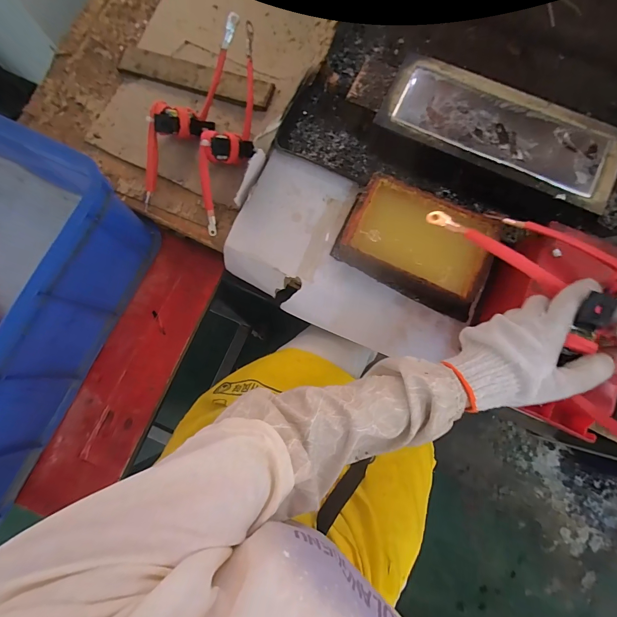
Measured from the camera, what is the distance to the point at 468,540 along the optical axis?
3.792 feet

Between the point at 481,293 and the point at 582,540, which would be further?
the point at 582,540

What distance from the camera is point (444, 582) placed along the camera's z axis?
1126 mm

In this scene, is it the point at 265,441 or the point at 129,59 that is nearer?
the point at 265,441

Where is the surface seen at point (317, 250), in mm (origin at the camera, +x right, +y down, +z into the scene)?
(14, -94, 558)

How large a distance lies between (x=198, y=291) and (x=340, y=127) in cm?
38.1

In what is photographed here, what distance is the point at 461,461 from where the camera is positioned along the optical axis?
1.202 m

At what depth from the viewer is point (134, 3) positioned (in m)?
0.679

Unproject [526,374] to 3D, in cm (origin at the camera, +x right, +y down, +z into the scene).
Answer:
(20.3, 6.1, 31.7)

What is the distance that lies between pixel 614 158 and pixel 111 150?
0.809 metres

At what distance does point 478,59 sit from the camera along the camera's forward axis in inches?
24.39

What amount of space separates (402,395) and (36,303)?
0.451 m

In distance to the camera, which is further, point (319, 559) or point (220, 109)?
point (220, 109)

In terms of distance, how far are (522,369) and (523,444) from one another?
1154 millimetres

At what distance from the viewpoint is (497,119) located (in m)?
0.502

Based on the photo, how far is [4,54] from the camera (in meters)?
1.247

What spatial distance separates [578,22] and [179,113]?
750 mm

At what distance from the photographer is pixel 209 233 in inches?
23.01

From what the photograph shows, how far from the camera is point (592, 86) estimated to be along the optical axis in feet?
1.999

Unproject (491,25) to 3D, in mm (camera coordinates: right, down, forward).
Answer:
(343, -532, 649)

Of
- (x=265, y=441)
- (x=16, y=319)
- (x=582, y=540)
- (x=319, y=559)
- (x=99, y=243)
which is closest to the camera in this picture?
(x=319, y=559)

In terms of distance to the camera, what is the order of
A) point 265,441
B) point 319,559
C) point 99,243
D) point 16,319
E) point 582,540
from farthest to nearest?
point 582,540, point 99,243, point 16,319, point 265,441, point 319,559

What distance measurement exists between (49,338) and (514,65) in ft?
2.926
